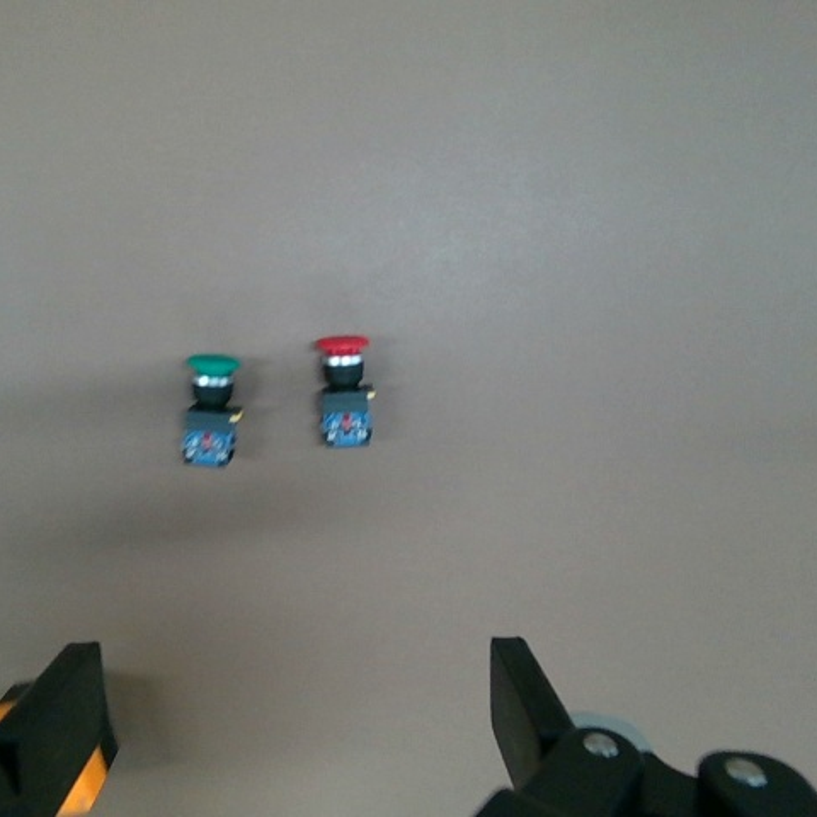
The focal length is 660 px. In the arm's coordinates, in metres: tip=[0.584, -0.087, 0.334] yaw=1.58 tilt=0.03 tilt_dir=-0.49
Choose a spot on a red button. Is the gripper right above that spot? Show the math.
Red button: at (342, 394)
Where the gripper would land: (327, 431)
Offset right in the image ≈ 0.011 m
Offset up in the image ≈ 0.027 m
Image right, in the arm's axes = (cos(yaw), sin(yaw)) = (cos(1.58), sin(1.58)) = (-0.009, 1.000)
Image up, in the arm's axes = (-sin(yaw), cos(yaw)) = (-1.000, -0.009)
Move = offset right × image right + offset up × image up = 0.011 × (-0.009, 1.000) + 0.027 × (-1.000, -0.009) = (-0.027, 0.011) m
Target = tip + move = (0.584, -0.087) + (-0.027, 0.011) = (0.557, -0.076) m
Length of the move = √((-0.027)² + 0.011²) = 0.029 m
Lined up (within 0.02 m)? 0.029 ≥ 0.02, so no
